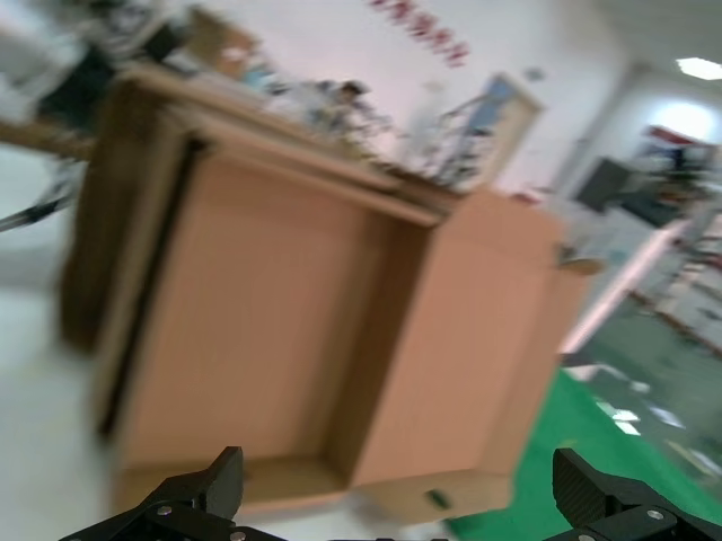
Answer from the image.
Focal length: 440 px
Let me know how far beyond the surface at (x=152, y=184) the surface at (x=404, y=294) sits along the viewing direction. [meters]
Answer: 0.090 m
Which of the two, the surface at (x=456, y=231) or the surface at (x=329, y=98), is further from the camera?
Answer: the surface at (x=329, y=98)
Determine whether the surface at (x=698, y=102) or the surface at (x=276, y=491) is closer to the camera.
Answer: the surface at (x=276, y=491)
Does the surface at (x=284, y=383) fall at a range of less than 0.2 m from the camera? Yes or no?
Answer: no
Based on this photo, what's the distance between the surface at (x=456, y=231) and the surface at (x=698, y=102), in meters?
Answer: 7.817 m
